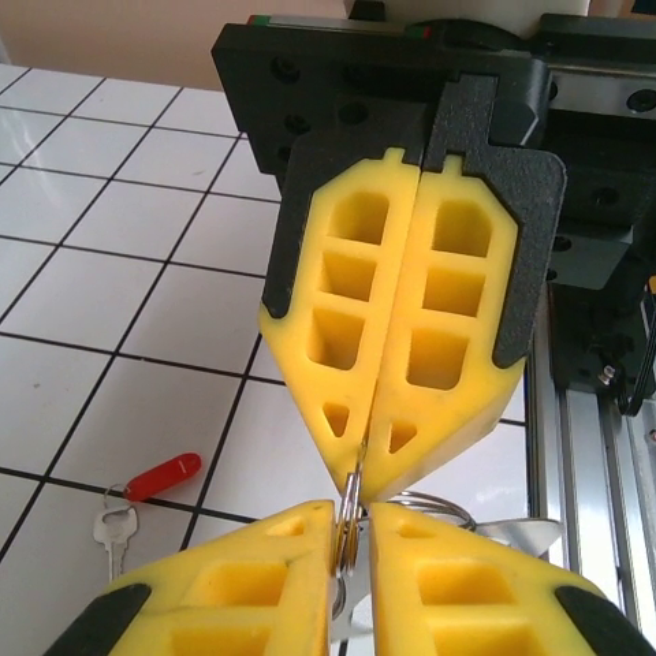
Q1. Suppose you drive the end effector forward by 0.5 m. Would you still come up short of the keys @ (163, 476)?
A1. No

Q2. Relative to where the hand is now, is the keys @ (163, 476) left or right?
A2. left

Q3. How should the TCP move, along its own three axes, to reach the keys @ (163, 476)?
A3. Left: 0.114 m; down: 0.156 m; forward: 0.188 m

